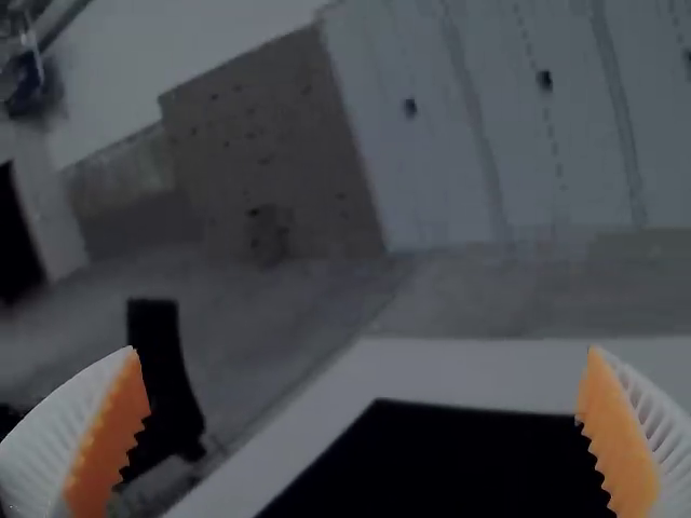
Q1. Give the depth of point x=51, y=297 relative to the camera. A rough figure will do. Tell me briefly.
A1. The scene depth at point x=51, y=297 is 6.2 metres.

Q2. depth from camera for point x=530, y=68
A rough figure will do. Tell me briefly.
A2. Judging by eye, point x=530, y=68 is 3.2 metres from the camera.

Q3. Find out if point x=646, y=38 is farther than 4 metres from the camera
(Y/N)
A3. N

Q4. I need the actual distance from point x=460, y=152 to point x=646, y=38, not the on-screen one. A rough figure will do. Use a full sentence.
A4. The real-world distance between point x=460, y=152 and point x=646, y=38 is approximately 1.5 metres.

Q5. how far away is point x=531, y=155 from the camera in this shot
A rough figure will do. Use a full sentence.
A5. Seen from the camera, point x=531, y=155 lies at a depth of 3.5 metres.

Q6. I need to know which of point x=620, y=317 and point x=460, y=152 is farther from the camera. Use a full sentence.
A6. Comparing how far point x=620, y=317 and point x=460, y=152 are from the camera, the farther is point x=460, y=152.

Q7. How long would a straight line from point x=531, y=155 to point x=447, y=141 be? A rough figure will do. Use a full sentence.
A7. Taking depth into account, point x=531, y=155 and point x=447, y=141 are 0.6 metres apart.

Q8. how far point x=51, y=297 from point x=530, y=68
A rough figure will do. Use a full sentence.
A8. In the real scene, point x=51, y=297 and point x=530, y=68 are separated by 5.7 metres, point to point.

